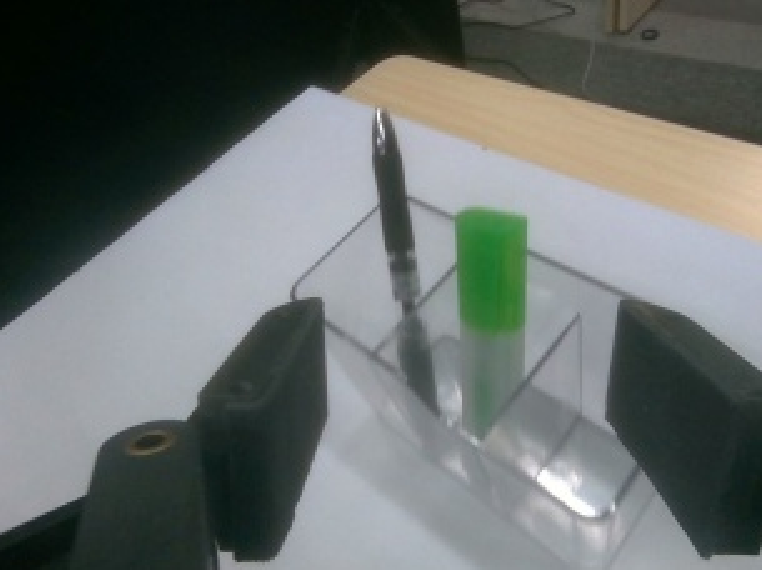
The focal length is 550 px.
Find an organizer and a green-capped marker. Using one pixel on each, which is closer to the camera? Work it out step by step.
Organizer: at (550, 468), depth: about 23.8 cm
Green-capped marker: at (490, 231), depth: about 18.1 cm
Comparison: 18.1 < 23.8
Closer to the camera: green-capped marker
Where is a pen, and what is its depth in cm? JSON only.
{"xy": [413, 343], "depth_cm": 19.1}
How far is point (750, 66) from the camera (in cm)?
138.3
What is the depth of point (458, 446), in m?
0.180
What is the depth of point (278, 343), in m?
0.082
